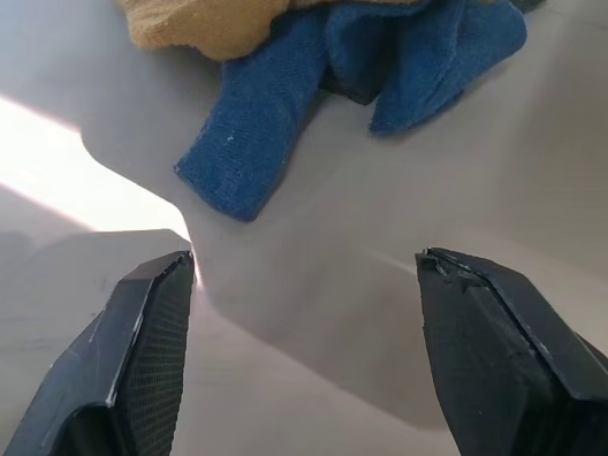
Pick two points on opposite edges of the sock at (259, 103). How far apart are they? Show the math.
Physical span: about 3.2 cm
Edges: (222, 85), (302, 124)
Apparent span = sqrt((302 - 222)^2 + (124 - 85)^2) = 89 px
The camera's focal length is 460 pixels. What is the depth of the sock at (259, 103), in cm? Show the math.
Depth = focal length * physical span / apparent span = 460 * 3.2 / 89 = 16.5 cm
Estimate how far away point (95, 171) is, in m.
0.164
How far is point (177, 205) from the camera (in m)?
0.158
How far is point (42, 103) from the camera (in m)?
0.182
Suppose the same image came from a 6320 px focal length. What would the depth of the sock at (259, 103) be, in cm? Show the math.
Depth = focal length * physical span / apparent span = 6320 * 3.2 / 89 = 227.2 cm
